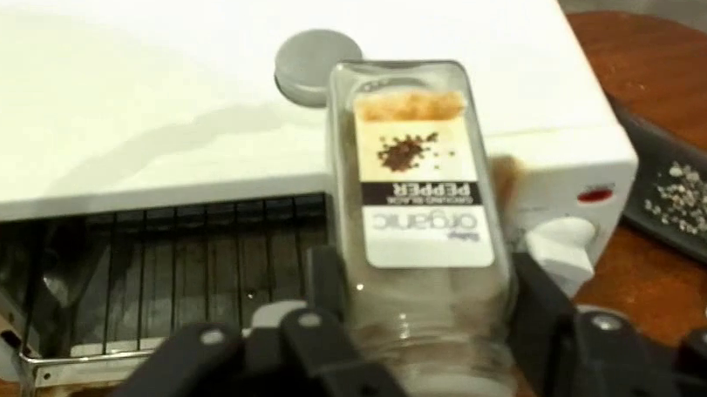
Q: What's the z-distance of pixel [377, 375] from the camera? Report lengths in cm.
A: ~10.0 centimeters.
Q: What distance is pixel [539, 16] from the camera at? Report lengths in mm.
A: ~339 millimeters.
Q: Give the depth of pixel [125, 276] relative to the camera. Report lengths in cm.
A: ~44.9 centimeters.
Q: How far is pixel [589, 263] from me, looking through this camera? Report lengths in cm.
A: ~35.0 centimeters.
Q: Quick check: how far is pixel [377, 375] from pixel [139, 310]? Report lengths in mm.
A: ~368 millimeters.
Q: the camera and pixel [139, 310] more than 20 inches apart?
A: No.
